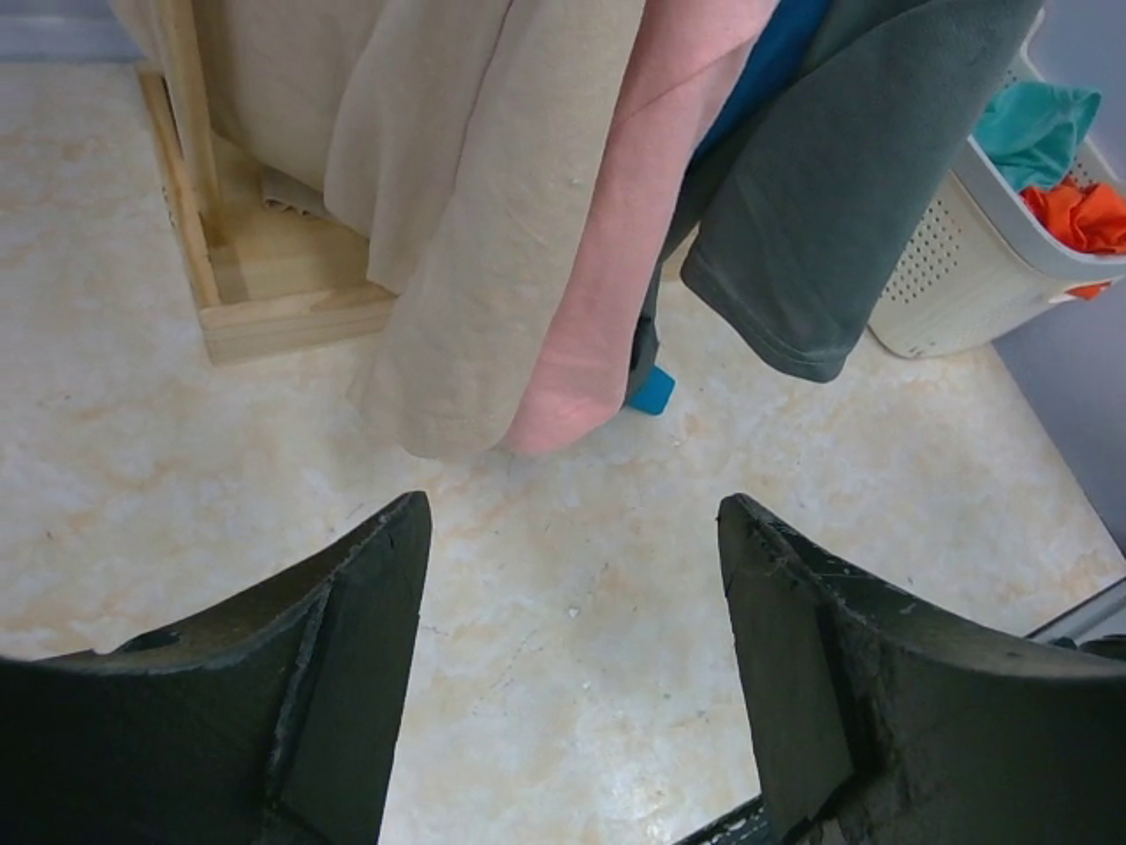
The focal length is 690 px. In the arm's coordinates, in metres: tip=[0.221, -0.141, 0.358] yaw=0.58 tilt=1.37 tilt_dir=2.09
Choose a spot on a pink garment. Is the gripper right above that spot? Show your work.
Pink garment: at (694, 44)
Spot straight below the gripper: (419, 693)
Error right in the picture ≈ 0.029 m
Error up in the picture ≈ 0.140 m
Picture right, in the arm's axes = (cos(yaw), sin(yaw)) = (cos(0.58), sin(0.58)) = (0.836, 0.548)
Picture up, in the arm's axes = (-sin(yaw), cos(yaw)) = (-0.548, 0.836)
Move = error right * picture right + error up * picture up = 0.029 * (0.836, 0.548) + 0.140 * (-0.548, 0.836) = (-0.052, 0.133) m
Goal = tip + move = (0.221, -0.141) + (-0.052, 0.133) = (0.169, -0.008) m
Distance to move = sqrt((-0.052)^2 + 0.133^2) = 0.143 m
Lined up (within 0.02 m)? 0.143 >= 0.02, so no
